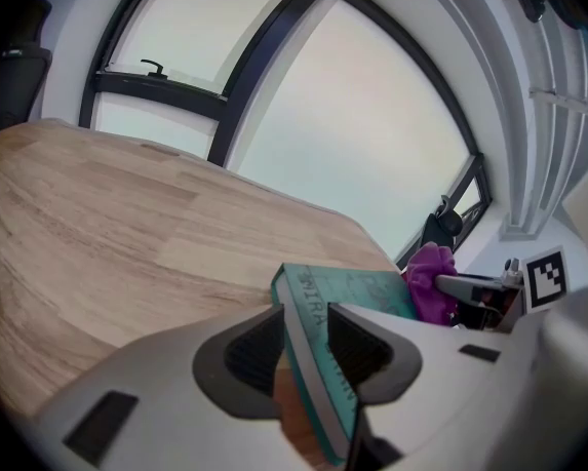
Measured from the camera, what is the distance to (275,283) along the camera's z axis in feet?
0.51

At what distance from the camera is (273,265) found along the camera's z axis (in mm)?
193

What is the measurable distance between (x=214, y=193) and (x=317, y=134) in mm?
616

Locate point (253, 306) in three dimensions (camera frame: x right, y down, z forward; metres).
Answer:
(-0.038, 0.067, 0.138)

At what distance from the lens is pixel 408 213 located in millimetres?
959

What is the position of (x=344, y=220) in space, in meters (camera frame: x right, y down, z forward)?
(0.170, -0.052, 0.502)

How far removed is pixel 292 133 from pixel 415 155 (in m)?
0.74

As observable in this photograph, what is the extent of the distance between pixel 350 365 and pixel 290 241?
19.8cm

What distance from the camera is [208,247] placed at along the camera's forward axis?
16.6 centimetres

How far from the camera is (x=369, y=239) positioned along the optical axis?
472mm

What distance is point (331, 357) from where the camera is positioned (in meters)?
0.09

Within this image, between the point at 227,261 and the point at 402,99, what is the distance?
3.427 ft

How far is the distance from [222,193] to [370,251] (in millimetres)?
382

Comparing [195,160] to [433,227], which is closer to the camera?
[195,160]

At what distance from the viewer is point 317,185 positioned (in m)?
0.80

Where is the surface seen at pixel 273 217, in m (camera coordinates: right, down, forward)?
(-0.040, -0.035, 0.294)

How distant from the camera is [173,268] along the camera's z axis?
0.12m

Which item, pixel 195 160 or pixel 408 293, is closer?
pixel 408 293

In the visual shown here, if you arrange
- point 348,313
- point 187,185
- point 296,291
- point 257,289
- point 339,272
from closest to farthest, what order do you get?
point 348,313 → point 296,291 → point 257,289 → point 339,272 → point 187,185

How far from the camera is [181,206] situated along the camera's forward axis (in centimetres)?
19.2

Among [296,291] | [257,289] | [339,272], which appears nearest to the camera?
[296,291]

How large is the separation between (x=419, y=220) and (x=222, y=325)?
139.6 cm

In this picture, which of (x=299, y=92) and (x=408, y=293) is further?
(x=299, y=92)
